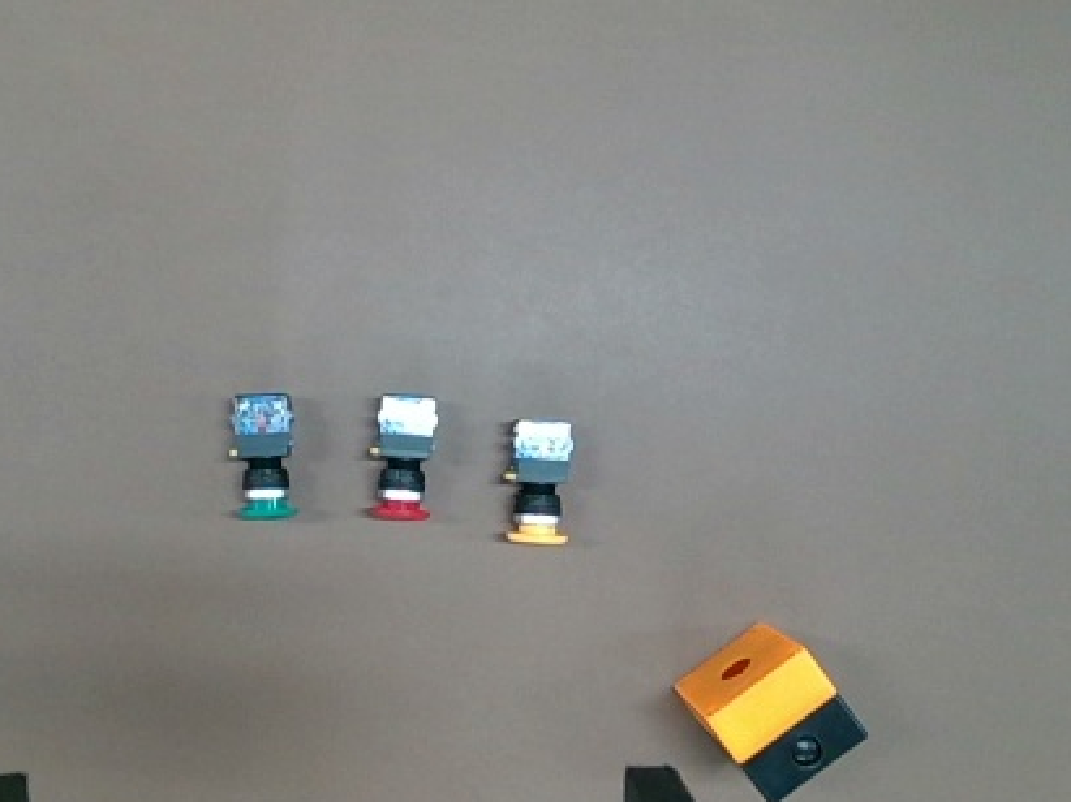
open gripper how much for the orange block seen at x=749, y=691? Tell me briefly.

It's about 7.1cm across.

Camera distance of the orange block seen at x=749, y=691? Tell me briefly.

Close to 58.5cm.

